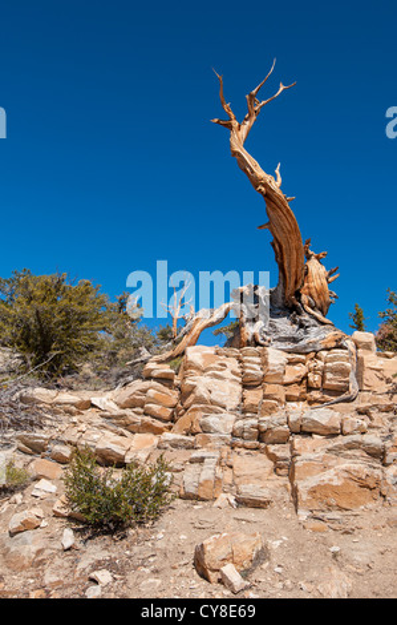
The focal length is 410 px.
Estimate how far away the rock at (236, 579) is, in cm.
380.5
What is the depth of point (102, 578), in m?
4.051
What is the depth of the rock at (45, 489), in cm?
569.1
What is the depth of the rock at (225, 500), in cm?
562.9
